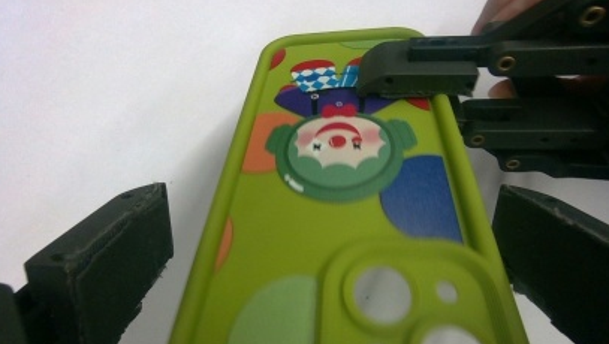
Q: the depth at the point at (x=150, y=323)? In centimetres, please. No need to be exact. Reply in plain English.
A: 15 cm from the camera.
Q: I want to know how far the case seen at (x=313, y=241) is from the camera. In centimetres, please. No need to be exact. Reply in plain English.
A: That's 9 cm.
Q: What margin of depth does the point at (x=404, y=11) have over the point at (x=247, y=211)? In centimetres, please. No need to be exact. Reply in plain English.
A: Looks like 20 cm.
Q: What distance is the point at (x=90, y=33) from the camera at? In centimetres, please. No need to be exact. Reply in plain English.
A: Close to 25 cm.
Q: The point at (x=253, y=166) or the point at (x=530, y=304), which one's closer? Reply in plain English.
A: The point at (x=253, y=166) is closest.
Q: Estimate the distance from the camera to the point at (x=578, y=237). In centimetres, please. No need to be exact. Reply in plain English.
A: That's 6 cm.
